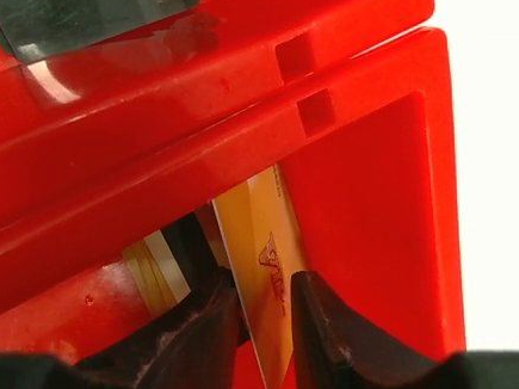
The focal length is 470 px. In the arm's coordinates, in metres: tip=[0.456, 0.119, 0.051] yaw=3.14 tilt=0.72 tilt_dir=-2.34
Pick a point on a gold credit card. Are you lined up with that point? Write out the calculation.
Gold credit card: pixel (258, 227)
Spot straight below the gripper: (264, 277)
Gap right in the picture ≈ -0.006 m
Gap up in the picture ≈ 0.020 m
Picture right, in the arm's axes = (cos(yaw), sin(yaw)) = (cos(3.14), sin(3.14)) = (-1.000, 0.002)
Picture up, in the arm's axes = (-sin(yaw), cos(yaw)) = (-0.002, -1.000)
Move = gap right · picture right + gap up · picture up = -0.006 · (-1.000, 0.002) + 0.020 · (-0.002, -1.000) = (0.006, -0.020) m
Target = tip + move = (0.456, 0.119) + (0.006, -0.020) = (0.462, 0.099) m
Length of the move = √(0.006² + (-0.020)²) = 0.021 m
Lined up (within 0.02 m)? 0.021 ≥ 0.02, so no
